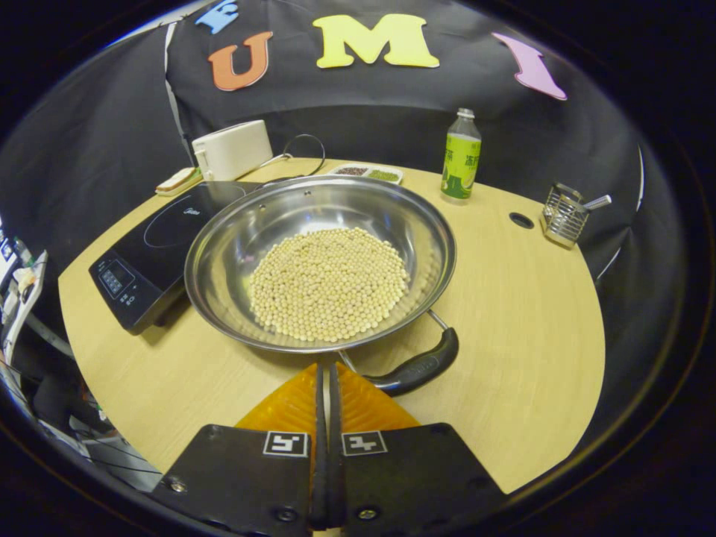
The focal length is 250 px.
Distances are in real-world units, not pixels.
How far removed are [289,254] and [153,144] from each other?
92.9 cm

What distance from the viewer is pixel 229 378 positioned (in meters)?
0.185

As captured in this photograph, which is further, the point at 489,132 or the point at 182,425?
the point at 489,132

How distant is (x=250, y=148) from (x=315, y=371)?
64.7cm

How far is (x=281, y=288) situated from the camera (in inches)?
9.80

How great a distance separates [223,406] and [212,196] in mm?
392

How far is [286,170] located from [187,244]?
1.312 feet

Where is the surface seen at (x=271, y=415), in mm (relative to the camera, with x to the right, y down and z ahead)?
(-35, 74, 81)

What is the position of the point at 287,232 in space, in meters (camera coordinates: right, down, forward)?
(-0.092, -0.055, 0.301)

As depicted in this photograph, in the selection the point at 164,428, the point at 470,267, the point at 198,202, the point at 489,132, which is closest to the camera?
the point at 164,428

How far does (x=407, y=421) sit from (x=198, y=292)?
0.199m

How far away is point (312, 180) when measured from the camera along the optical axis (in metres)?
0.300

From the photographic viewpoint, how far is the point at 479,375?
189mm

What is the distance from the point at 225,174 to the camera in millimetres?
490

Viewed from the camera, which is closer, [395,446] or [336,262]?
[395,446]

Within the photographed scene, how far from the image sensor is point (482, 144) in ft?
1.687

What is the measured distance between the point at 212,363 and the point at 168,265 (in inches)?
6.03

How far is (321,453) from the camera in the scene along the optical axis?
0.194 ft

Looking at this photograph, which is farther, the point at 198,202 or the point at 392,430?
the point at 198,202

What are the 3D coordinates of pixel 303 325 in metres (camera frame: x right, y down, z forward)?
(-0.052, 0.063, 0.219)

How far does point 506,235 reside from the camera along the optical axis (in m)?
0.356

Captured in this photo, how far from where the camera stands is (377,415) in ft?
0.291

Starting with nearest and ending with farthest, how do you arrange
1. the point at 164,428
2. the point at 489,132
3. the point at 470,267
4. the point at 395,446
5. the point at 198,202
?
1. the point at 395,446
2. the point at 164,428
3. the point at 470,267
4. the point at 198,202
5. the point at 489,132
